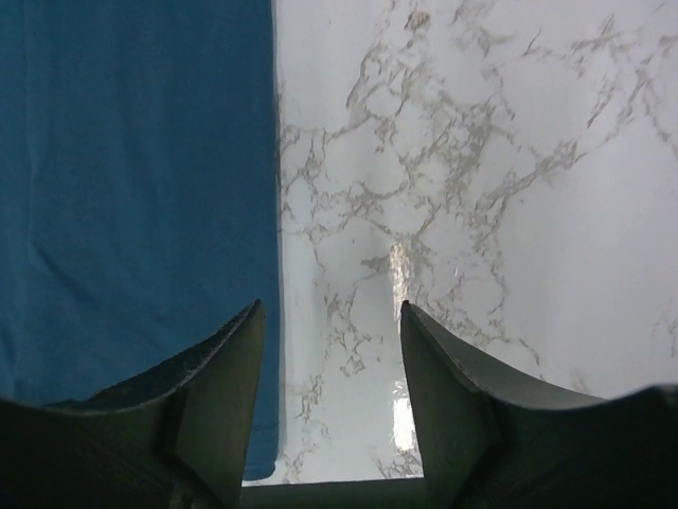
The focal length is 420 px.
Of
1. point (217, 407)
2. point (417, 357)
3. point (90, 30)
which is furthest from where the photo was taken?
point (90, 30)

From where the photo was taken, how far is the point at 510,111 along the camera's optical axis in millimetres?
202

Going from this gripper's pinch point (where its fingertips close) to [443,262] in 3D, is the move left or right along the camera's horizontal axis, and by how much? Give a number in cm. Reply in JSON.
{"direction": "right", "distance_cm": 5.5}

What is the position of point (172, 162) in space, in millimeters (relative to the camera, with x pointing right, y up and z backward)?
(-78, 44, -196)

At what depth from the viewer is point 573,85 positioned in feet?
0.659

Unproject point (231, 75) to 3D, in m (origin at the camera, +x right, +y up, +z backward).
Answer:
(-0.050, 0.085, -0.194)

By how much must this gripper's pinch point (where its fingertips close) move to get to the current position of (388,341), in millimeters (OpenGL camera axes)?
(28, -23, -59)

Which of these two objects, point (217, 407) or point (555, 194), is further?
point (555, 194)

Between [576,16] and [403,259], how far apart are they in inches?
5.70

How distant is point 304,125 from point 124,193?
92mm

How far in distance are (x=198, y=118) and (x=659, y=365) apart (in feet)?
0.852

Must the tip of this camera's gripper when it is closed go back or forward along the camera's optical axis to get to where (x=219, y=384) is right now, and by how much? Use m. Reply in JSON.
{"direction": "back", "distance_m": 0.059}

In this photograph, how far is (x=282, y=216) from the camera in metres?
0.204

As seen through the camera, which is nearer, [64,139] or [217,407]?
[217,407]

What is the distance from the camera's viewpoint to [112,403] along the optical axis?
65mm

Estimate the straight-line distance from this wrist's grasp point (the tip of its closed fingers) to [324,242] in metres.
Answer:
0.062

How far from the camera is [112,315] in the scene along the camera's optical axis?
0.653 ft

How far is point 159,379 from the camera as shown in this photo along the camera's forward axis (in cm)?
8.2

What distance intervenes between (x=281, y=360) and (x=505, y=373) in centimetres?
14.2

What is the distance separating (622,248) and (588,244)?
0.057ft

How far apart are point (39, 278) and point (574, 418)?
0.752ft

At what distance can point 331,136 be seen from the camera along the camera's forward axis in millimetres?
202

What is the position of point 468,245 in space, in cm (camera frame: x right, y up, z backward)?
(6.5, 0.5, -20.5)

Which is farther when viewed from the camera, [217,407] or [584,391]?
[584,391]

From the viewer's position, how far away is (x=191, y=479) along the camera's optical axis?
73 millimetres

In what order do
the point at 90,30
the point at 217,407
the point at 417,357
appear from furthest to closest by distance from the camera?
the point at 90,30, the point at 417,357, the point at 217,407

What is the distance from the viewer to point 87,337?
19.9 centimetres
